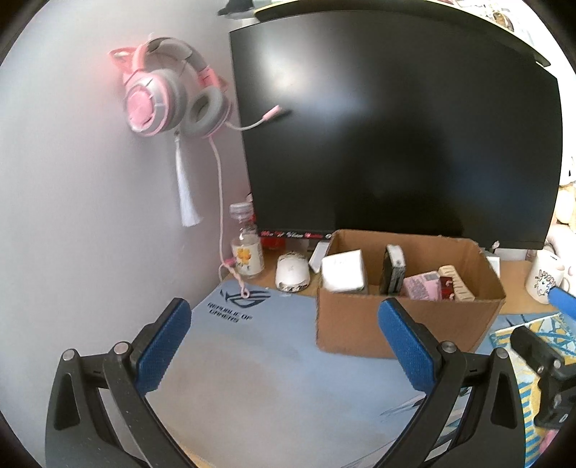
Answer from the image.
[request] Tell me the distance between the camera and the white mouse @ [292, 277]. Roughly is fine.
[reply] 38 cm
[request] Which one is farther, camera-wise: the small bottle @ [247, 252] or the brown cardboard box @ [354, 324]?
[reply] The small bottle
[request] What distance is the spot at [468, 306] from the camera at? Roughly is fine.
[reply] 15 cm
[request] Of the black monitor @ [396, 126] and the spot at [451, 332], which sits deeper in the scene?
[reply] The black monitor @ [396, 126]
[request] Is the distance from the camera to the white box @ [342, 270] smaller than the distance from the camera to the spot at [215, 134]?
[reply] Yes
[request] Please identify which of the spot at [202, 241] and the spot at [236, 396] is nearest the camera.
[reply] The spot at [236, 396]
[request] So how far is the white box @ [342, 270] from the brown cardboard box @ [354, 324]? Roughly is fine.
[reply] 6 cm
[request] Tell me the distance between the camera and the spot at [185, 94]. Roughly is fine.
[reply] 22 cm
